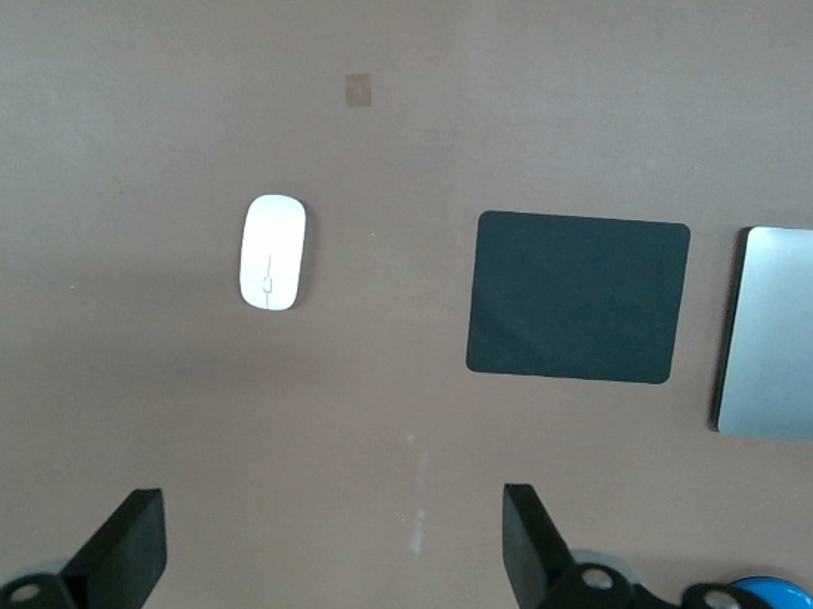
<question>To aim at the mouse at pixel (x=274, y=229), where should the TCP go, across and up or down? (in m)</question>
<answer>The move is 0.085 meters to the left and 0.076 meters up.</answer>
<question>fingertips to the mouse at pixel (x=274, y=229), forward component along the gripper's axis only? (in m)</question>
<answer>Roughly 0.395 meters.</answer>
